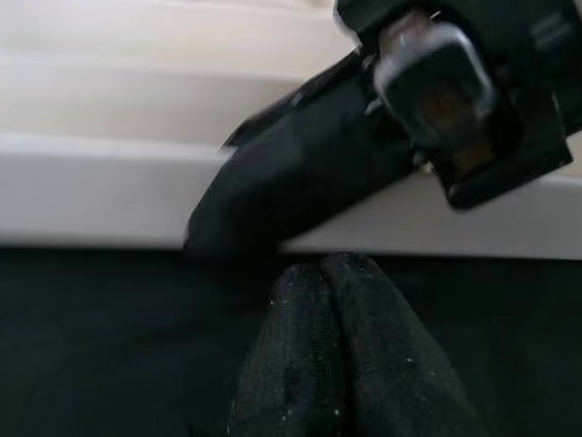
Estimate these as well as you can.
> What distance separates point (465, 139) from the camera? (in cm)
It's 9.4 centimeters away.
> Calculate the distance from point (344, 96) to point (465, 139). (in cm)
It's about 2.9 centimeters.
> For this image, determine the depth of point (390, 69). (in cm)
It's roughly 8.7 centimeters from the lens.
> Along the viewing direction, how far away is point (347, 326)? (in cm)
6.9 centimeters, roughly.
